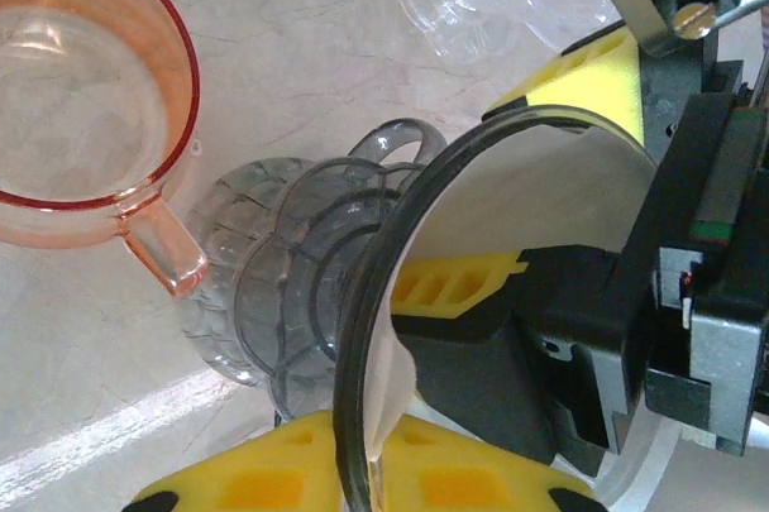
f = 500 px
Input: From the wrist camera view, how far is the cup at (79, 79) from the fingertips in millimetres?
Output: 193mm
